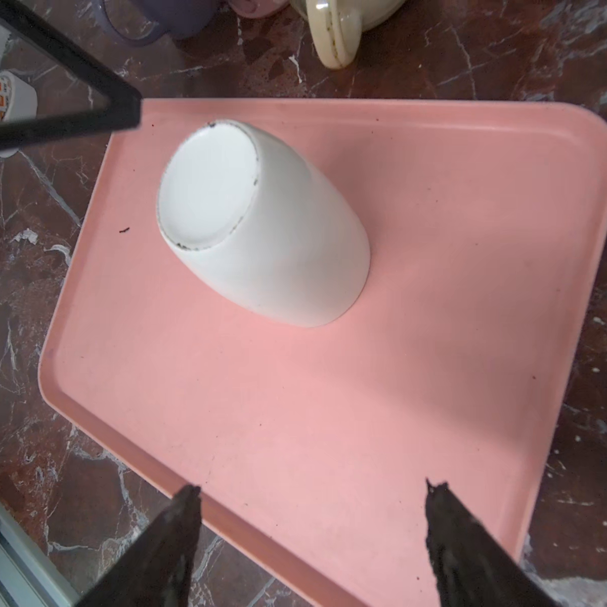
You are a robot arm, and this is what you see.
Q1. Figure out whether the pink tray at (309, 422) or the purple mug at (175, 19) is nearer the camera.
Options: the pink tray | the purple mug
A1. the pink tray

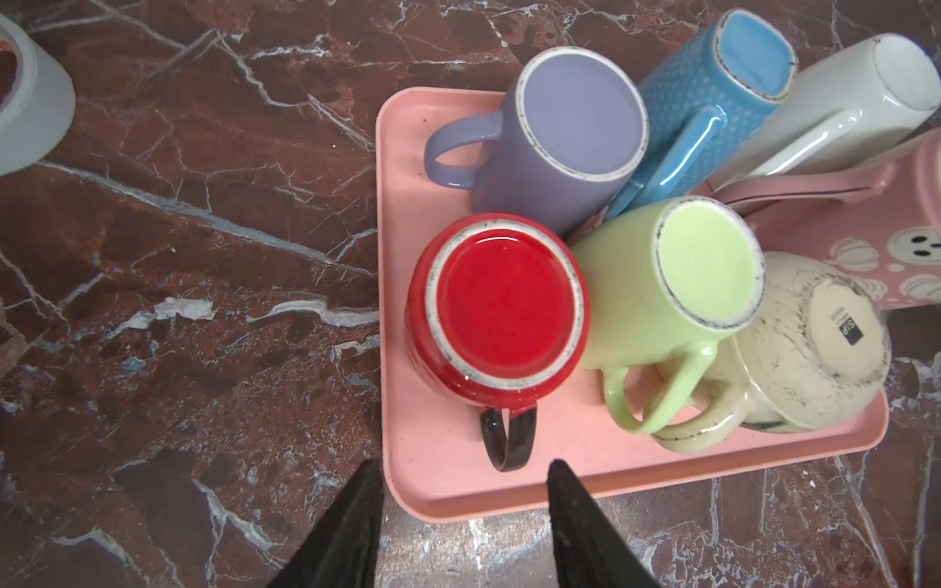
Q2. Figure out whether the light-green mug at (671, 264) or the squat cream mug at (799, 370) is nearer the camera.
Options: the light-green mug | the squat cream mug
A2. the light-green mug

